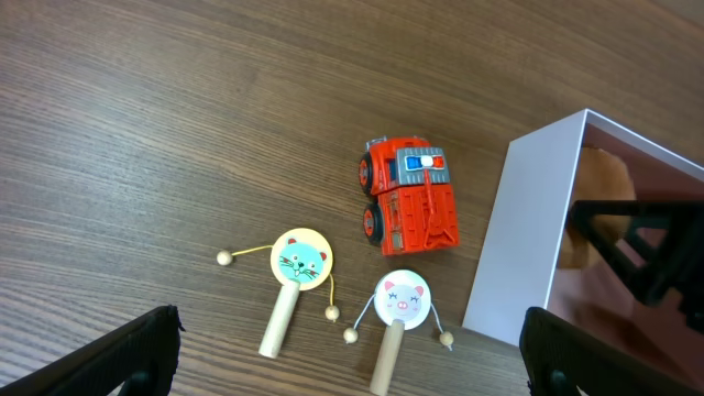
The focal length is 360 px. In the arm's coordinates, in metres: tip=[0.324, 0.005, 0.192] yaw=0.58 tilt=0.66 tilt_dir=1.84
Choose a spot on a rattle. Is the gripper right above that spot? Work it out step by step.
Rattle: pixel (301, 252)
Where the gripper would land: (292, 281)
Gap right in the image ≈ 0.007 m
Gap up in the image ≈ 0.023 m
Image right, in the arm's axes = (cos(yaw), sin(yaw)) = (cos(0.58), sin(0.58)) = (0.836, 0.548)
Image up, in the arm's axes = (-sin(yaw), cos(yaw)) = (-0.548, 0.836)
Move = gap right × image right + gap up × image up = 0.007 × (0.836, 0.548) + 0.023 × (-0.548, 0.836) = (-0.007, 0.023) m
Target = tip + move = (0.324, 0.005) + (-0.007, 0.023) = (0.317, 0.028) m
Distance to move = √((-0.007)² + 0.023²) = 0.024 m
Lined up (within 0.02 m)? 0.024 ≥ 0.02, so no
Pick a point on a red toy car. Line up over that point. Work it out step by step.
Red toy car: pixel (409, 221)
Where the gripper would land: (292, 281)
Gap right in the image ≈ 0.077 m
Gap up in the image ≈ 0.044 m
Image right, in the arm's axes = (cos(yaw), sin(yaw)) = (cos(0.58), sin(0.58)) = (0.836, 0.548)
Image up, in the arm's axes = (-sin(yaw), cos(yaw)) = (-0.548, 0.836)
Move = gap right × image right + gap up × image up = 0.077 × (0.836, 0.548) + 0.044 × (-0.548, 0.836) = (0.040, 0.079) m
Target = tip + move = (0.324, 0.005) + (0.040, 0.079) = (0.364, 0.084) m
Distance to move = √(0.040² + 0.079²) = 0.089 m
Already lined up (within 0.02 m)? 0.089 ≥ 0.02, so no
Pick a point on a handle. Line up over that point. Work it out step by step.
Handle: pixel (277, 326)
Where the gripper would land: (292, 281)
Gap right in the image ≈ -0.011 m
Gap up in the image ≈ -0.033 m
Image right, in the arm's axes = (cos(yaw), sin(yaw)) = (cos(0.58), sin(0.58)) = (0.836, 0.548)
Image up, in the arm's axes = (-sin(yaw), cos(yaw)) = (-0.548, 0.836)
Move = gap right × image right + gap up × image up = -0.011 × (0.836, 0.548) + (-0.033) × (-0.548, 0.836) = (0.009, -0.034) m
Target = tip + move = (0.324, 0.005) + (0.009, -0.034) = (0.333, -0.029) m
Distance to move = √(0.009² + (-0.034)²) = 0.035 m
Already lined up (within 0.02 m)? 0.035 ≥ 0.02, so no
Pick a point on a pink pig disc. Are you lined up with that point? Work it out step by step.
Pink pig disc: pixel (402, 300)
Where the gripper would land: (292, 281)
Gap right in the image ≈ 0.092 m
Gap up in the image ≈ -0.016 m
Image right, in the arm's axes = (cos(yaw), sin(yaw)) = (cos(0.58), sin(0.58)) = (0.836, 0.548)
Image up, in the arm's axes = (-sin(yaw), cos(yaw)) = (-0.548, 0.836)
Move = gap right × image right + gap up × image up = 0.092 × (0.836, 0.548) + (-0.016) × (-0.548, 0.836) = (0.086, 0.037) m
Target = tip + move = (0.324, 0.005) + (0.086, 0.037) = (0.410, 0.042) m
Distance to move = √(0.086² + 0.037²) = 0.094 m
Lined up (within 0.02 m)? 0.094 ≥ 0.02, so no
